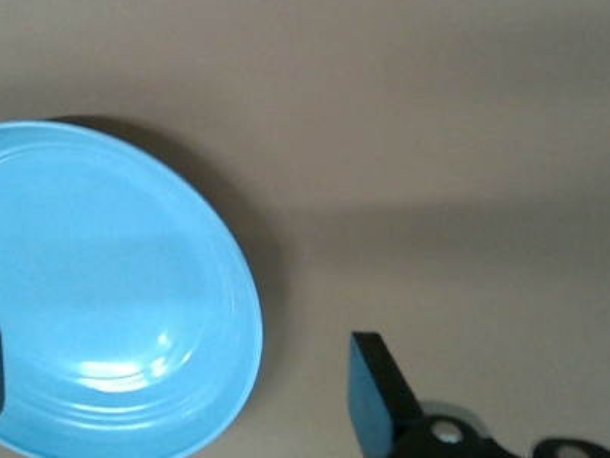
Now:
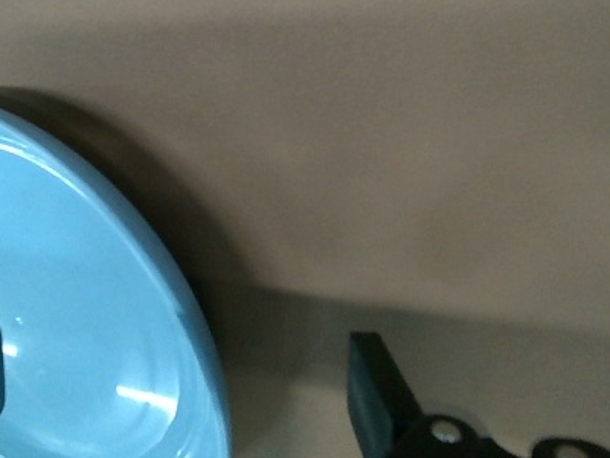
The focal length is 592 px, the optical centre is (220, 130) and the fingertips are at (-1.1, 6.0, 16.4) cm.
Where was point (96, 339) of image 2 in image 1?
[141, 300]
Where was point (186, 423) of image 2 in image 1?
[216, 345]
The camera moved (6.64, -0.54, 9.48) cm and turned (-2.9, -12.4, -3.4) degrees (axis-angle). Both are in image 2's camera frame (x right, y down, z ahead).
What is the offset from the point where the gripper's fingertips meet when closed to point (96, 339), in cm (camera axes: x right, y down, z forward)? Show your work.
Same point in image 1: (141, 300)
Lens distortion: small
Without the rotation = (141, 300) rotated by (2.9, 12.4, 3.4) degrees = (261, 266)
Shift in x = 261 - 96 = 165 px
Pixels from centre = 261 - 220 = 41 px
Depth = (focal length × move right - pixels from centre × move ahead) / shift = (592 × 6.64 - 41 × 9.48) / 165 = (3930.88 - 388.68) / 165 = 3542.2 / 165 = 21.5 cm
Right of the camera = (x - centre x) × depth / focal length = (96 - 220) × 21.5 / 592 = -4.5 cm
Down from the camera = (y - centre y) × depth / focal length = (339 - 130) × 21.5 / 592 = 7.6 cm
Offset = (right, down, depth) - fingertips = (-4.5, 7.6, 21.5) - (-1.1, 6.0, 16.4) = (-3.4, 1.6, 5.1) cm
Between the fingers? no
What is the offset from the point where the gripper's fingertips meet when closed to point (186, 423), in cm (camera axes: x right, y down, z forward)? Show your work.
Same point in image 1: (216, 345)
Lens distortion: small
Without the rotation = (216, 345) rotated by (2.9, 12.4, 3.4) degrees = (333, 319)
Shift in x = 333 - 186 = 147 px
Pixels from centre = 333 - 220 = 113 px
Depth = (focal length × move right - pixels from centre × move ahead) / shift = (592 × 6.64 - 113 × 9.48) / 147 = (3930.88 - 1071.24) / 147 = 2859.64 / 147 = 19.5 cm
Right of the camera = (x - centre x) × depth / focal length = (186 - 220) × 19.5 / 592 = -1.1 cm
Down from the camera = (y - centre y) × depth / focal length = (423 - 130) × 19.5 / 592 = 9.7 cm
Offset = (right, down, depth) - fingertips = (-1.1, 9.7, 19.5) - (-1.1, 6.0, 16.4) = (0.0, 3.7, 3.1) cm
Between the fingers? no
